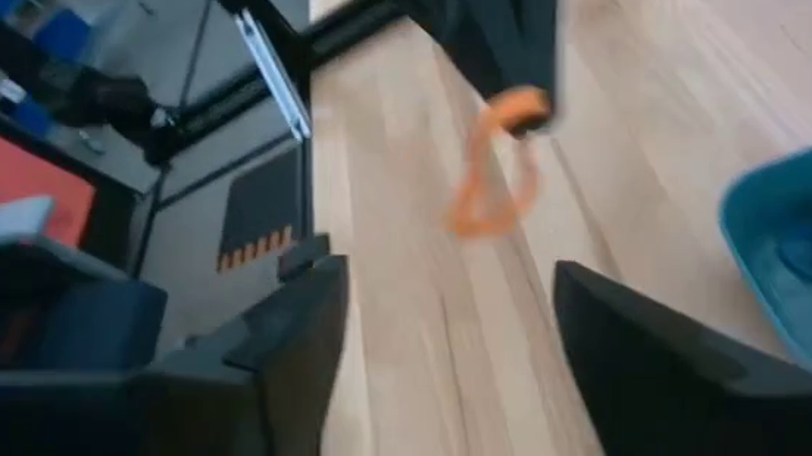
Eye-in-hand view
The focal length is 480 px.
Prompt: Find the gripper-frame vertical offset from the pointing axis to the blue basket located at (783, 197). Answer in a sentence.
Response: The up/down offset of the blue basket located at (783, 197) from the tool axis, in the end effector's frame, is 27 mm down.

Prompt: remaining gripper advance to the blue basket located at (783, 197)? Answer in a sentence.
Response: Along where the gripper points, the separation between its tips and the blue basket located at (783, 197) is 121 mm.

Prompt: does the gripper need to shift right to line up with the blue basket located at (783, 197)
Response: yes

